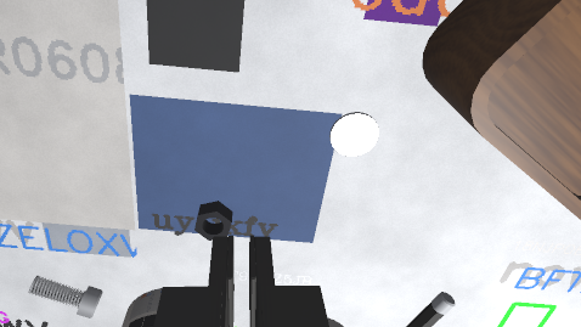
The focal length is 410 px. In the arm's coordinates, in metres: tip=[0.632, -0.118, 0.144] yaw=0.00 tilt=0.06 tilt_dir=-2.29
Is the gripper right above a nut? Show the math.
Nut: at (212, 227)
Going straight down, the gripper lands at: (249, 124)
Gap right in the picture ≈ -0.021 m
Gap up in the picture ≈ -0.065 m
Picture right, in the arm's axes = (cos(yaw), sin(yaw)) = (cos(0.00), sin(0.00)) = (1.000, 0.000)
Picture up, in the arm's axes = (-sin(yaw), cos(yaw)) = (0.000, 1.000)
Move = gap right × picture right + gap up × picture up = -0.021 × (1.000, 0.000) + (-0.065) × (0.000, 1.000) = (-0.021, -0.065) m
New position = tip + move = (0.632, -0.118) + (-0.021, -0.065) = (0.611, -0.183) m
Length of the move = √((-0.021)² + (-0.065)²) = 0.068 m
Lined up (within 0.02 m)? 0.068 ≥ 0.02, so no
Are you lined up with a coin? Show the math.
Coin: at (354, 134)
Going straight down, the gripper lands at: (249, 124)
Gap right in the picture ≈ 0.054 m
Gap up in the picture ≈ -0.004 m
Picture right, in the arm's axes = (cos(yaw), sin(yaw)) = (cos(0.00), sin(0.00)) = (1.000, 0.000)
Picture up, in the arm's axes = (-sin(yaw), cos(yaw)) = (0.000, 1.000)
Move = gap right × picture right + gap up × picture up = 0.054 × (1.000, 0.000) + (-0.004) × (0.000, 1.000) = (0.054, -0.004) m
New position = tip + move = (0.632, -0.118) + (0.054, -0.004) = (0.686, -0.122) m
Length of the move = √(0.054² + (-0.004)²) = 0.054 m
Lined up (within 0.02 m)? 0.054 ≥ 0.02, so no
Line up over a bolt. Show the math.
Bolt: at (68, 296)
Going straight down, the gripper lands at: (249, 124)
Gap right in the picture ≈ -0.113 m
Gap up in the picture ≈ -0.116 m
Picture right, in the arm's axes = (cos(yaw), sin(yaw)) = (cos(0.00), sin(0.00)) = (1.000, 0.000)
Picture up, in the arm's axes = (-sin(yaw), cos(yaw)) = (0.000, 1.000)
Move = gap right × picture right + gap up × picture up = -0.113 × (1.000, 0.000) + (-0.116) × (0.000, 1.000) = (-0.113, -0.116) m
New position = tip + move = (0.632, -0.118) + (-0.113, -0.116) = (0.519, -0.234) m
Length of the move = √((-0.113)² + (-0.116)²) = 0.162 m
Lined up before moving (within 0.02 m)? 0.162 ≥ 0.02, so no
